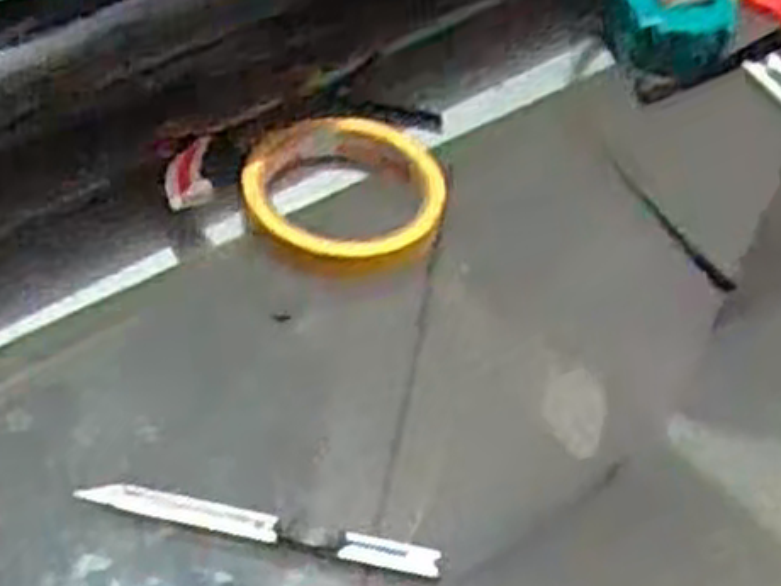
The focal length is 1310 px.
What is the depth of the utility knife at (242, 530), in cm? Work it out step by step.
Edges: (81, 490), (441, 567)
Actual size across the view ~ 14.1 cm
Size in the image = sqrt((441 - 81)**2 + (567 - 490)**2) = 368 px
Depth = focal length * actual size / size in the image = 1310 * 14.1 / 368 = 50.2 cm
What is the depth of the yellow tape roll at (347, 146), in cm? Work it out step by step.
Edges: (239, 195), (448, 195)
Actual size across the view ~ 9.7 cm
Size in the image = 448 - 239 = 209 px
Depth = focal length * actual size / size in the image = 1310 * 9.7 / 209 = 60.8 cm
